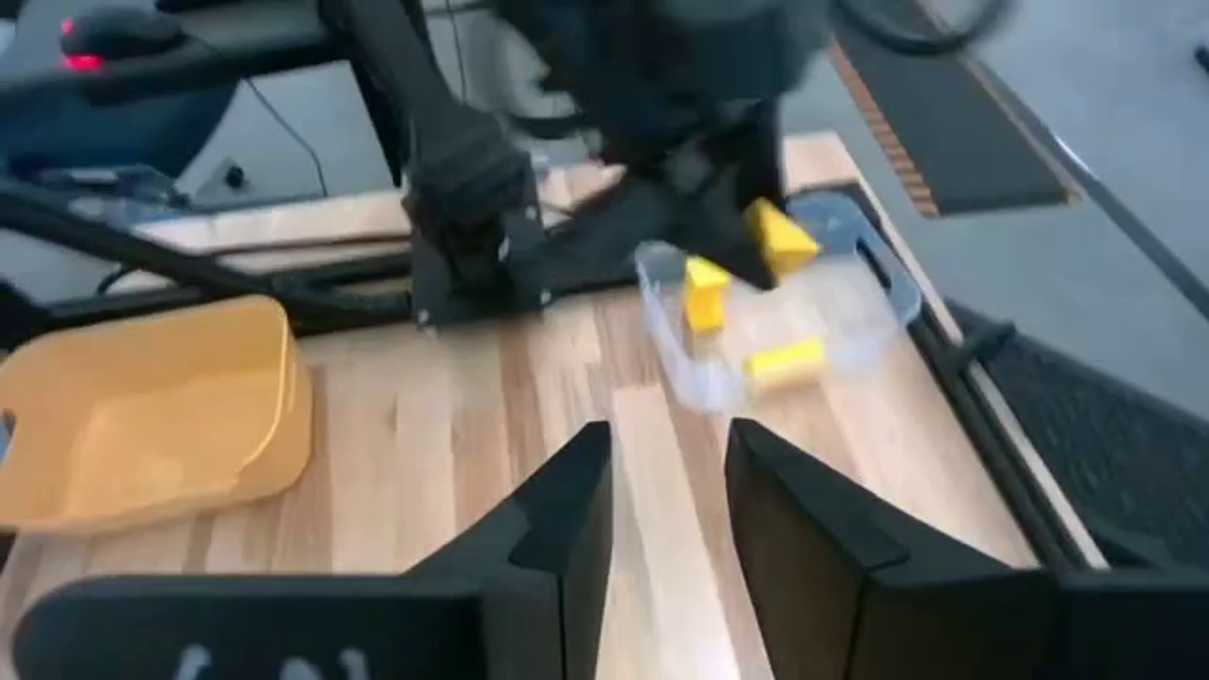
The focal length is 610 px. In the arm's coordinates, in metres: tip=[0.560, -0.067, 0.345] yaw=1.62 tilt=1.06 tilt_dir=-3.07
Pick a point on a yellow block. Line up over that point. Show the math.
Yellow block: at (790, 248)
Where the gripper would land: below the image
Error right in the image ~ 0.070 m
Error up in the image ~ 0.169 m
Image right, in the arm's axes = (cos(yaw), sin(yaw)) = (cos(1.62), sin(1.62)) = (-0.049, 0.999)
Image up, in the arm's axes = (-sin(yaw), cos(yaw)) = (-0.999, -0.049)
Move = error right * image right + error up * image up = 0.070 * (-0.049, 0.999) + 0.169 * (-0.999, -0.049) = (-0.172, 0.062) m
Goal = tip + move = (0.560, -0.067) + (-0.172, 0.062) = (0.388, -0.005) m
Distance to move = sqrt((-0.172)**2 + 0.062**2) = 0.183 m
Lined up to begin with (within 0.02 m)? 0.183 >= 0.02, so no
